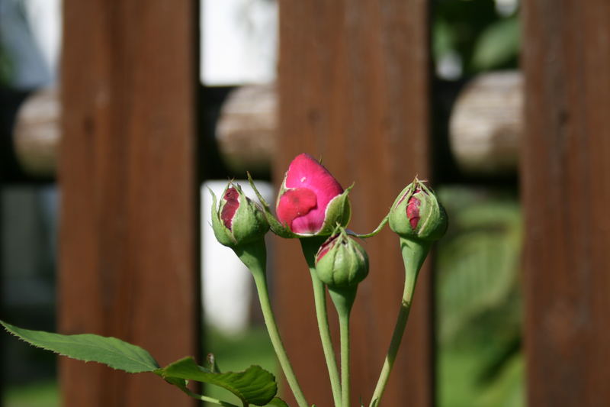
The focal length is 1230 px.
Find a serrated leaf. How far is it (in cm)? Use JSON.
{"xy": [232, 382], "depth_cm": 38.9}
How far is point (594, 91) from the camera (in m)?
0.900
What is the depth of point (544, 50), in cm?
91.4
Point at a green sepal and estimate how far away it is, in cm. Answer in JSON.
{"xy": [270, 215], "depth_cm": 40.0}
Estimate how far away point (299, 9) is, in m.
0.964
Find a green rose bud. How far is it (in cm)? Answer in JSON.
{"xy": [237, 218], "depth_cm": 40.7}
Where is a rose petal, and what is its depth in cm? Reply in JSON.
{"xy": [317, 185], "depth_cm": 39.3}
